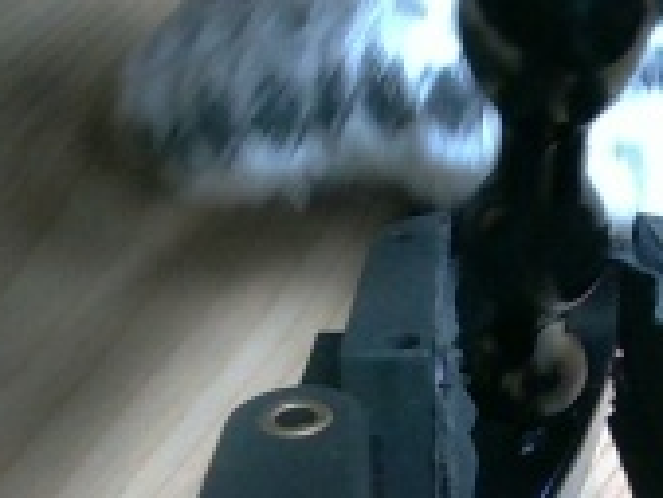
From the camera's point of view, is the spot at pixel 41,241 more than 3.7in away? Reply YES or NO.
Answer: YES
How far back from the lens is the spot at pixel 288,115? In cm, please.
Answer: 13.6cm
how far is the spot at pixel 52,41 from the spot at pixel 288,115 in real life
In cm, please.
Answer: 8.8cm
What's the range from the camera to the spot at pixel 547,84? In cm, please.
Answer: 7.0cm
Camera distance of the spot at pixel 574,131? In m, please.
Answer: 0.075m
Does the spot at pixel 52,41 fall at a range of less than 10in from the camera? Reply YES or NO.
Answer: YES
